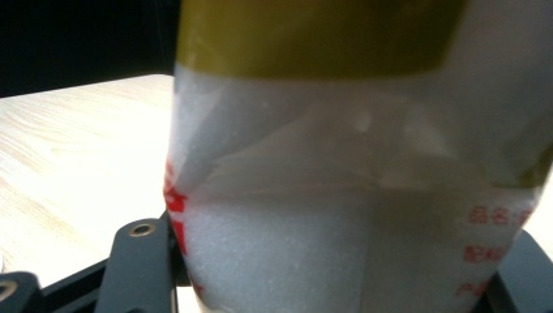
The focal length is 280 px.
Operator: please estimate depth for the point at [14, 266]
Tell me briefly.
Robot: About 16.6 centimetres from the camera.
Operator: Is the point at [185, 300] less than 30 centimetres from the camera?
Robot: yes
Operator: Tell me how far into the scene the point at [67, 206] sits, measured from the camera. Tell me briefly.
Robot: Depth: 21.9 centimetres.
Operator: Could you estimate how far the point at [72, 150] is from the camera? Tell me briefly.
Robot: Roughly 30.8 centimetres from the viewpoint.
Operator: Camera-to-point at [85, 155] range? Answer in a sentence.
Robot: Its depth is about 29.8 centimetres.
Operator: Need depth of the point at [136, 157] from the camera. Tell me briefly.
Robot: About 29.8 centimetres.
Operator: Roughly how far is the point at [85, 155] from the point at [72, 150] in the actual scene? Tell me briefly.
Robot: 2.4 centimetres or so.
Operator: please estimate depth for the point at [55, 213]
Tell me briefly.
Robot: Looks like 21.2 centimetres.
